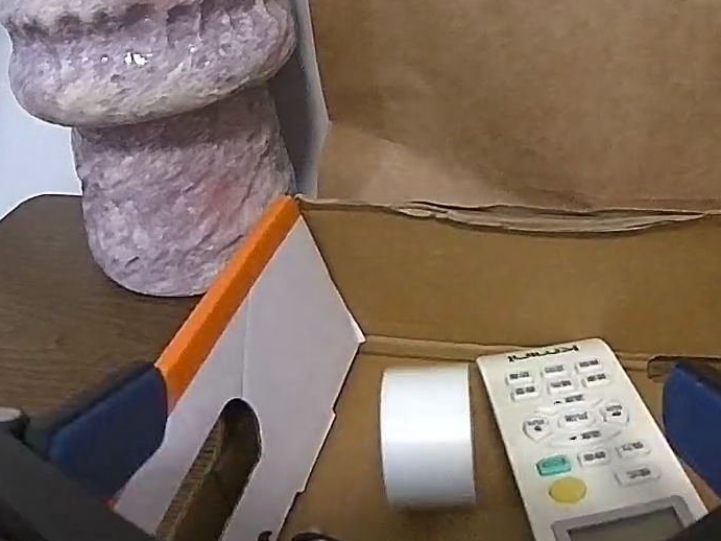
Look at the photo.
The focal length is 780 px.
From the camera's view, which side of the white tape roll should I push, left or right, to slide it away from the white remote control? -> Right
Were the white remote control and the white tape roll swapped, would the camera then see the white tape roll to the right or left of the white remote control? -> Right
